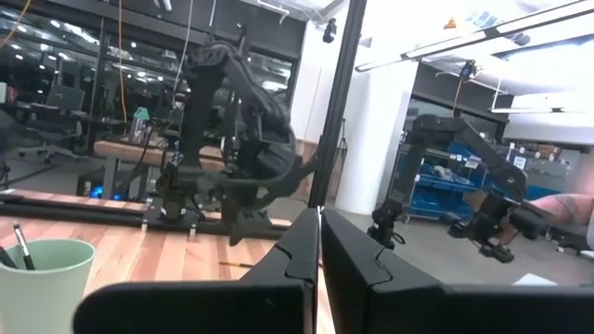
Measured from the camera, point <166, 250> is 61.1cm away.
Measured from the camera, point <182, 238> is 68.3cm away.
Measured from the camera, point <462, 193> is 459.4cm away.
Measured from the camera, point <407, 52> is 335.4cm away.
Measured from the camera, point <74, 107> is 354.7cm away.
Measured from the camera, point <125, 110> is 369.1cm away.
